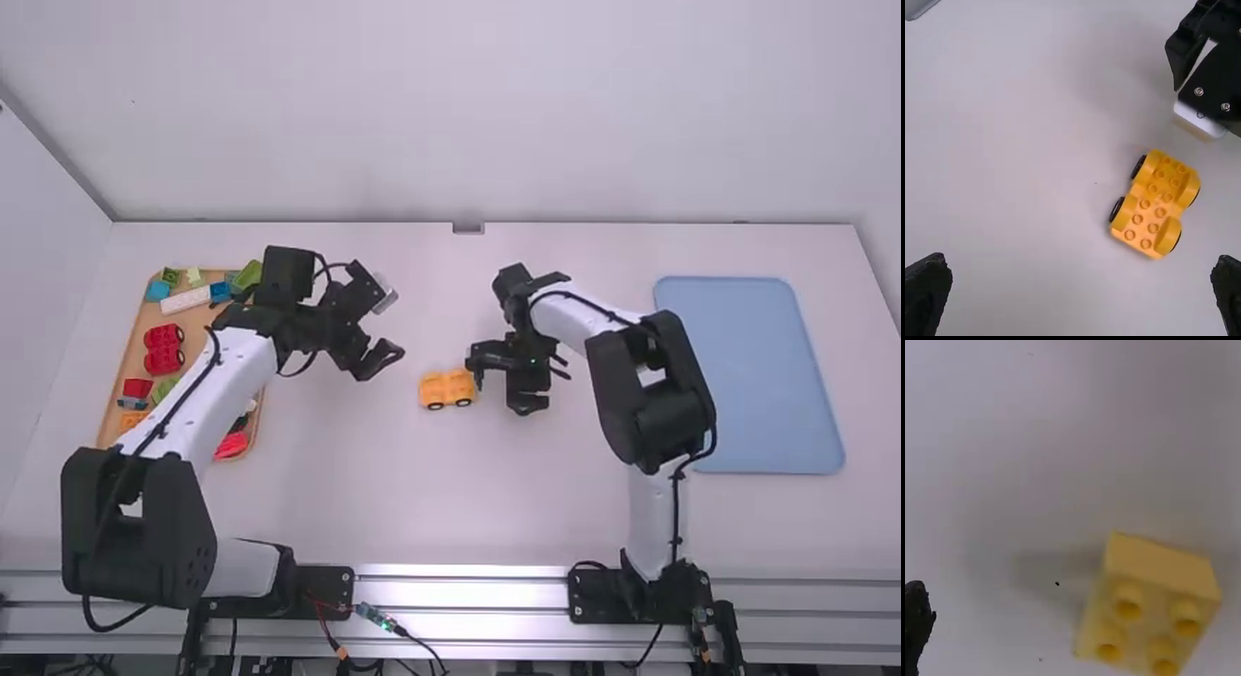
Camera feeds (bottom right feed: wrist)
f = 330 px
### Left or right of the claw is the pale yellow block at (1149, 607)?
Right for the pale yellow block at (1149, 607).

### How far does the pale yellow block at (1149, 607) lie from the point of view of this shot?
It's about 0.089m away.

